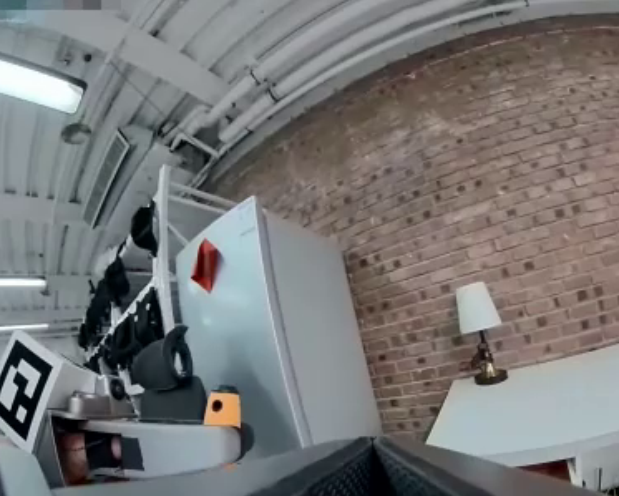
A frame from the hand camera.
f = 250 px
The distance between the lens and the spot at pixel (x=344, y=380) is eighty-seven centimetres.
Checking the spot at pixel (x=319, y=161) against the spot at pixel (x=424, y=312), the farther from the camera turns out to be the spot at pixel (x=319, y=161).
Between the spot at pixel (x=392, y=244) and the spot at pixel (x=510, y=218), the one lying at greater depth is the spot at pixel (x=392, y=244).
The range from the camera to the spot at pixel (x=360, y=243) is one hundred twenty-nine centimetres.
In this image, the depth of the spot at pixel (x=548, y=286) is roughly seventy-one centimetres.
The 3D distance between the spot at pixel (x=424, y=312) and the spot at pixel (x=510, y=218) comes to fifty-eight centimetres.
